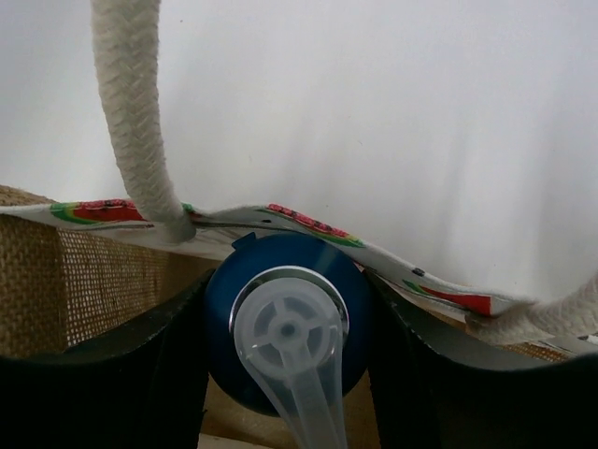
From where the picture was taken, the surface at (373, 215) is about 25.7 cm away.
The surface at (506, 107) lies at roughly 27.3 cm from the camera.
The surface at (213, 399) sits 23.2 cm from the camera.
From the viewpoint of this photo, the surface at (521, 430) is 5.0 cm away.
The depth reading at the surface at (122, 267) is 16.4 cm.
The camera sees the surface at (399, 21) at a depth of 28.5 cm.
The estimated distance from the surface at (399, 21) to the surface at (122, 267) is 26.9 cm.
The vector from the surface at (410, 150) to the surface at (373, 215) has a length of 5.7 cm.
